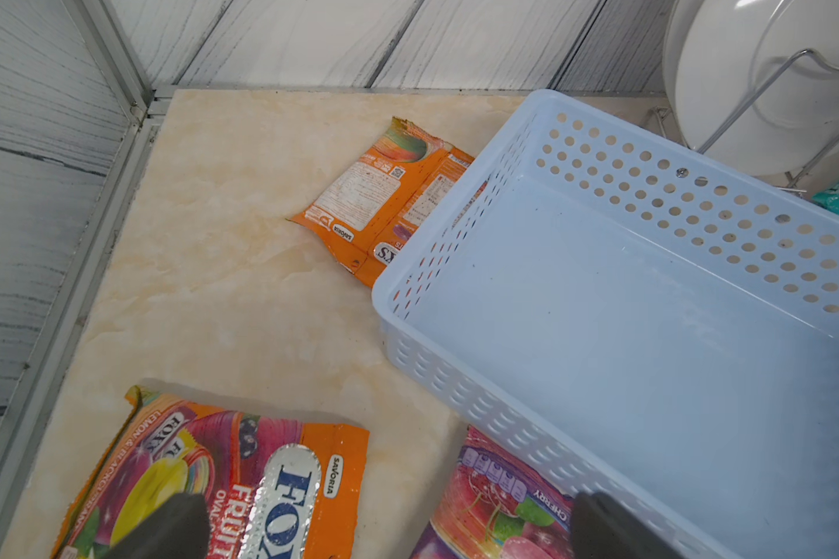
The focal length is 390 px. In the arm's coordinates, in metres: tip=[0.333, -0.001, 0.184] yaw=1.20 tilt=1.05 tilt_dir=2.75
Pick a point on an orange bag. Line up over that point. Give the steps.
Orange bag: at (373, 207)
Going straight down, the gripper lands at: (365, 533)
Offset right in the image ≈ 0.003 m
Offset up in the image ≈ 0.224 m
Image right, in the arm's axes = (cos(yaw), sin(yaw)) = (cos(1.20), sin(1.20)) = (0.362, 0.932)
Image up, in the arm's axes = (-sin(yaw), cos(yaw)) = (-0.932, 0.362)
Move = offset right × image right + offset up × image up = 0.003 × (0.362, 0.932) + 0.224 × (-0.932, 0.362) = (-0.208, 0.084) m
Target = tip + move = (0.333, -0.001) + (-0.208, 0.084) = (0.125, 0.083) m
Distance to move = √((-0.208)² + 0.084²) = 0.224 m
Lined up before moving (within 0.02 m)? 0.224 ≥ 0.02, so no
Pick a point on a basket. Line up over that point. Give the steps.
Basket: at (665, 326)
Going straight down, the gripper lands at: (365, 533)
Offset right in the image ≈ 0.233 m
Offset up in the image ≈ 0.130 m
Image right, in the arm's axes = (cos(yaw), sin(yaw)) = (cos(1.20), sin(1.20)) = (0.362, 0.932)
Image up, in the arm's axes = (-sin(yaw), cos(yaw)) = (-0.932, 0.362)
Move = offset right × image right + offset up × image up = 0.233 × (0.362, 0.932) + 0.130 × (-0.932, 0.362) = (-0.037, 0.264) m
Target = tip + move = (0.333, -0.001) + (-0.037, 0.264) = (0.296, 0.263) m
Distance to move = √((-0.037)² + 0.264²) = 0.267 m
Lined up before moving (within 0.02 m)? 0.267 ≥ 0.02, so no
